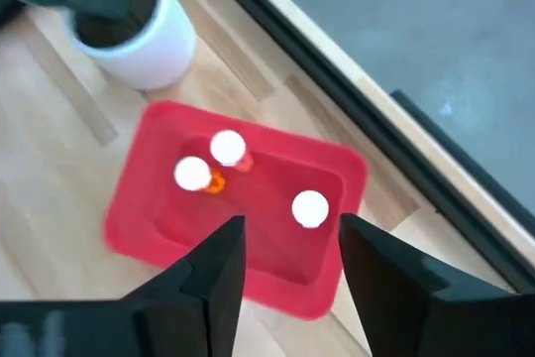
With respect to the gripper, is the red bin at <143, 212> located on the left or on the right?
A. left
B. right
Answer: A
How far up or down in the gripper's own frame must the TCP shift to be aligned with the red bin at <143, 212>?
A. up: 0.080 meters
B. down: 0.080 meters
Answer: B
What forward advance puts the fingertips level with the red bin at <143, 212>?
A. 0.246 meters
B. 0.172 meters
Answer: B
